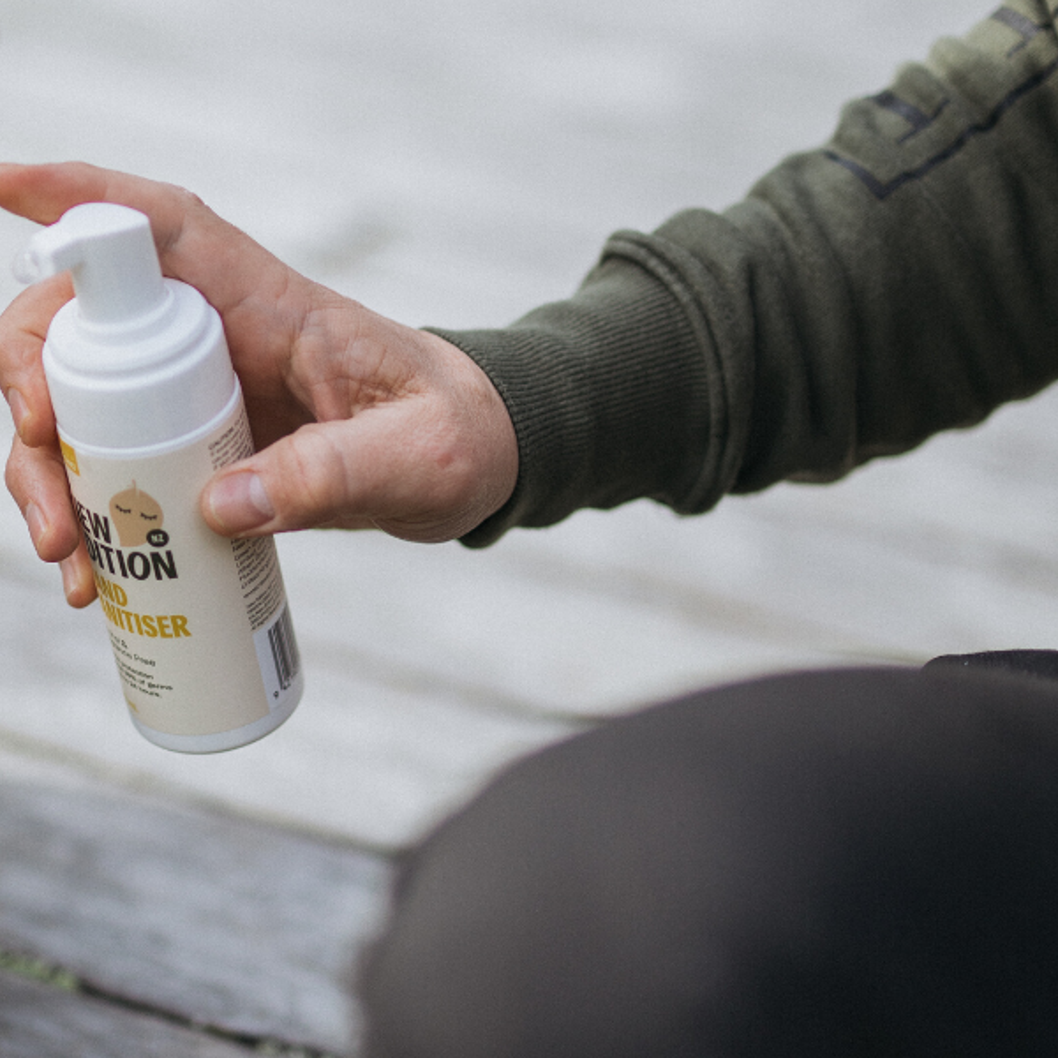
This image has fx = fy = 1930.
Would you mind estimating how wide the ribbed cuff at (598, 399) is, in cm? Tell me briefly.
The physical width of the ribbed cuff at (598, 399) comes out to 9.3 centimetres.
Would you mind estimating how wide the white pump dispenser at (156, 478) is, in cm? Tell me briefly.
The physical width of the white pump dispenser at (156, 478) comes out to 4.7 centimetres.
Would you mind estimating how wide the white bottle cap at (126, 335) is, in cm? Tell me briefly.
The physical width of the white bottle cap at (126, 335) comes out to 4.3 centimetres.
